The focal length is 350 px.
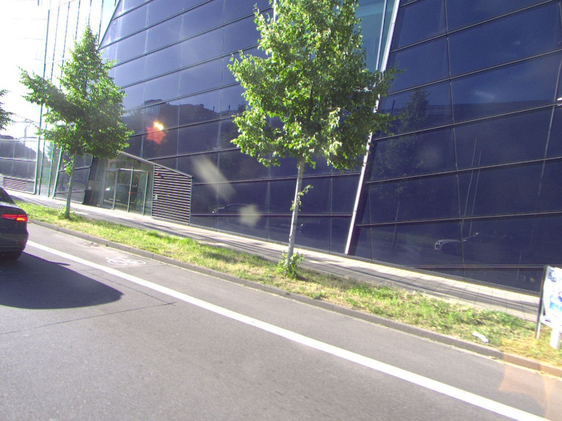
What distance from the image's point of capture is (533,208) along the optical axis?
8.99 m

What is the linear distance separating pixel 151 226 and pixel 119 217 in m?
3.18

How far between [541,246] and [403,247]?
3.54 metres

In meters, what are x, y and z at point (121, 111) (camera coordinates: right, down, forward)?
(-6.04, -3.63, 13.43)

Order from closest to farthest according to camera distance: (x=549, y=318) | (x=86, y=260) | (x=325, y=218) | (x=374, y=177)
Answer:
1. (x=549, y=318)
2. (x=86, y=260)
3. (x=374, y=177)
4. (x=325, y=218)

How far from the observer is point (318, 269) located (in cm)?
901

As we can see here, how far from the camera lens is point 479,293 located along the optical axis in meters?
8.35

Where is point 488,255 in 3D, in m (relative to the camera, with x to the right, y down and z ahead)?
(5.79, 1.20, 9.51)

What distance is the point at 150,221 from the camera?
52.5 ft

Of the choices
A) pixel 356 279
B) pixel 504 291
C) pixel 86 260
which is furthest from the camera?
pixel 504 291

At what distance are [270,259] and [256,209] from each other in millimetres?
4456

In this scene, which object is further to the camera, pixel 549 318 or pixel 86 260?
pixel 86 260

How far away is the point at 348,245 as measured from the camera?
11.7 metres

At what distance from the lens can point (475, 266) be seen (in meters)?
9.64

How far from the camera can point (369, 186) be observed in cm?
1150

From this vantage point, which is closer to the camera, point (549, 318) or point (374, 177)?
point (549, 318)

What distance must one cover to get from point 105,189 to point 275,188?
1247 centimetres

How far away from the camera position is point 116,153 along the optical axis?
13.8 meters

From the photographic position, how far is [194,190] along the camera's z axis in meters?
15.8

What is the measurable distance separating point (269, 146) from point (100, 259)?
4.44 meters

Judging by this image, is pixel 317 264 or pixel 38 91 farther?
pixel 38 91

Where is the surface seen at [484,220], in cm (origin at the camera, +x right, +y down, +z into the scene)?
(572, 28, 960)

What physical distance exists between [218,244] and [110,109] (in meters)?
6.84
